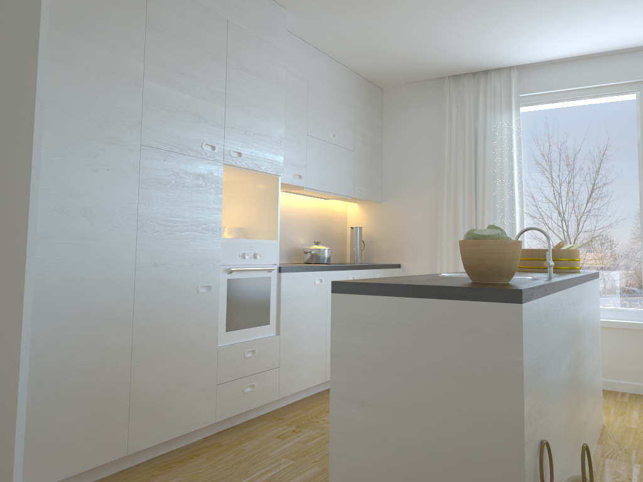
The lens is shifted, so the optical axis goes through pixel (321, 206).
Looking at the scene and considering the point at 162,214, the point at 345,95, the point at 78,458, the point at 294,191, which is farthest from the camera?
the point at 345,95

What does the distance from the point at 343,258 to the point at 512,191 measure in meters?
1.77

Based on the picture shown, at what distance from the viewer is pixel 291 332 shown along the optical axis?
373cm

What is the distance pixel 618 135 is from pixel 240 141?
10.5 feet

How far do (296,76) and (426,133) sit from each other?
5.38 ft

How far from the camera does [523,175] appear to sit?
4.94m

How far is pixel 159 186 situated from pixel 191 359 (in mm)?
925

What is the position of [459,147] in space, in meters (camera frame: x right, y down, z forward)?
(1.27, -0.53, 5.09)

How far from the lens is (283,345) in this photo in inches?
144

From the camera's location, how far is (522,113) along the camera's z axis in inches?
196

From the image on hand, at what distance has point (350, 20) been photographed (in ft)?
13.0

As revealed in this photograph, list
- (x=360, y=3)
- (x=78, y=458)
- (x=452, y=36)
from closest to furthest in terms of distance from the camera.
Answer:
1. (x=78, y=458)
2. (x=360, y=3)
3. (x=452, y=36)

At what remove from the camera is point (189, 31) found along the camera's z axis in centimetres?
300

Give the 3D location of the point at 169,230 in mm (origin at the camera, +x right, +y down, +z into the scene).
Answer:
(-771, 122, 2826)

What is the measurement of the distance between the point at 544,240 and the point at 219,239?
3.00 meters

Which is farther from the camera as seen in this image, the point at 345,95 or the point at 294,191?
the point at 345,95

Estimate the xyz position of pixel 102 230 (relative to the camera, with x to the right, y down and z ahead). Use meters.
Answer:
(-0.98, 0.11, 2.48)

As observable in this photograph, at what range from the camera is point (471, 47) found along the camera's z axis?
445cm

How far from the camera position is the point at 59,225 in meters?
2.30

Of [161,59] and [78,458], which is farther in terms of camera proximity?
[161,59]

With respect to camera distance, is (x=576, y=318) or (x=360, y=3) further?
(x=360, y=3)

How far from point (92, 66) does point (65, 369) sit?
4.29 ft

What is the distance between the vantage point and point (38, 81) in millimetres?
1223
